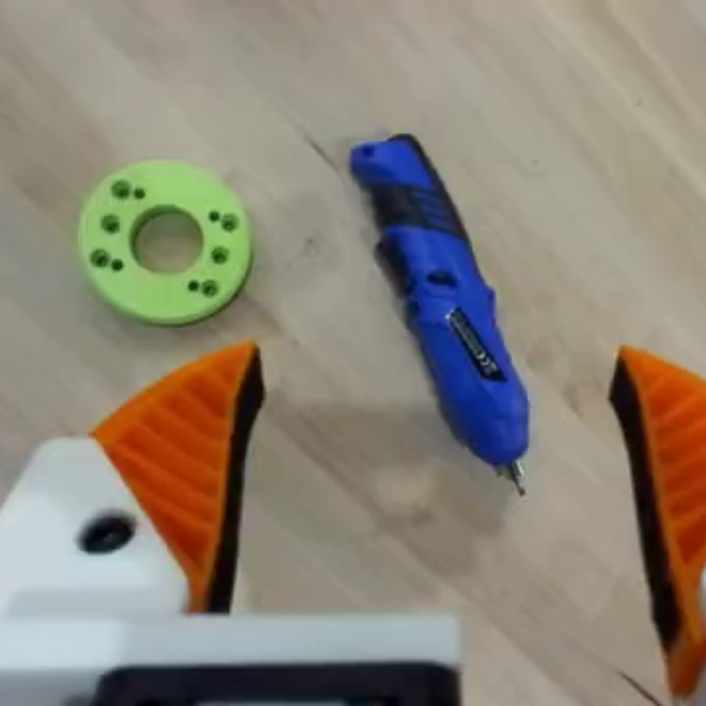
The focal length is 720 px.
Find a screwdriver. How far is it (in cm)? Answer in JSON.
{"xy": [424, 246], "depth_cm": 37.4}
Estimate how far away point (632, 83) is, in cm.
47.1
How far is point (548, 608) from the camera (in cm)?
48.7
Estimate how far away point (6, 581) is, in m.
0.112
